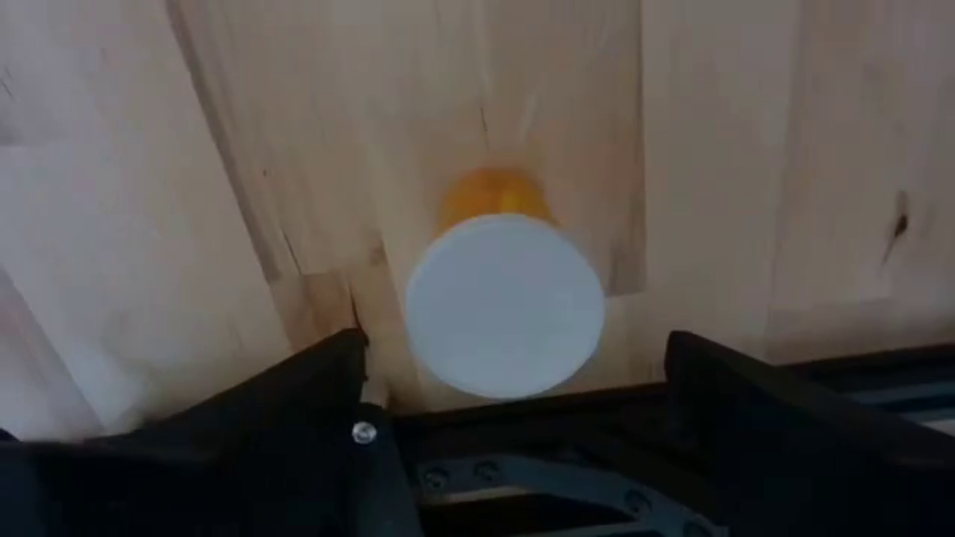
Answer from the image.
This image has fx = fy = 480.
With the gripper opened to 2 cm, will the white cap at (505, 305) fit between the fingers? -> no
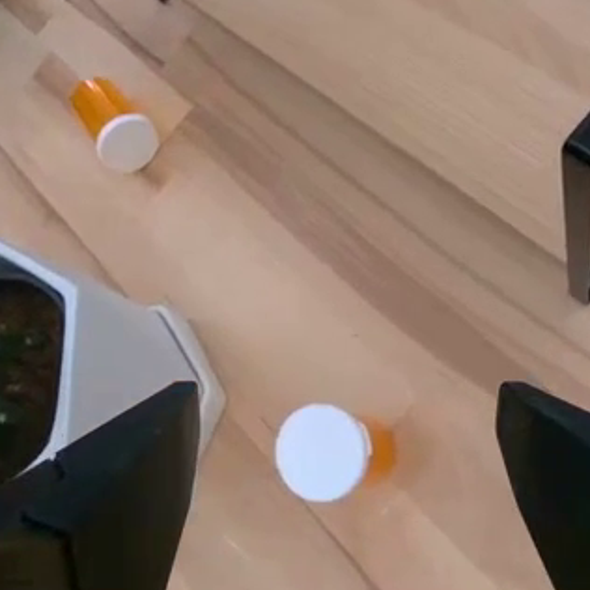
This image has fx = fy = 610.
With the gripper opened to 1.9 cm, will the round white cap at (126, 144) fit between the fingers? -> no
